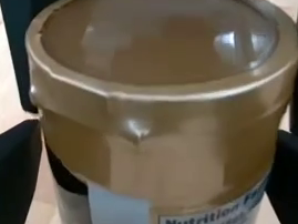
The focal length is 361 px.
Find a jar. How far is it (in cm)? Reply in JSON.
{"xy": [165, 96], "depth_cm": 5.7}
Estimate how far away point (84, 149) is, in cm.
6.7
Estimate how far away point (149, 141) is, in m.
0.061
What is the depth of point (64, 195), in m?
0.084
